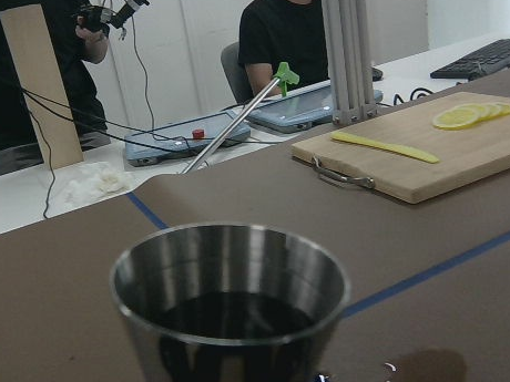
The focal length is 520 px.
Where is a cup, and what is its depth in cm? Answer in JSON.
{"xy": [230, 307], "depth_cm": 13.0}
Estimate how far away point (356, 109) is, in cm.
82.1
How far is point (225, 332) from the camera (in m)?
0.129
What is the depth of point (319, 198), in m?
0.601
